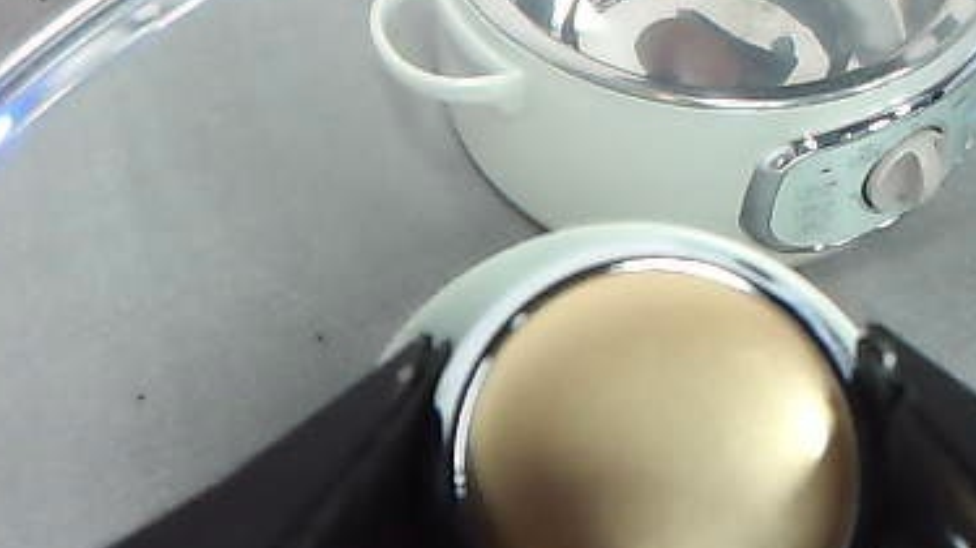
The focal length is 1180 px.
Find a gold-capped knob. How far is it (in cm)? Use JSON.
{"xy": [664, 439], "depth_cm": 10.4}
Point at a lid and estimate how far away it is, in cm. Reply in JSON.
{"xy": [189, 217], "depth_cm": 52.6}
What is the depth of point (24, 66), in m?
0.19
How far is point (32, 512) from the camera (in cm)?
44.6
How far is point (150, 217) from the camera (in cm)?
52.6
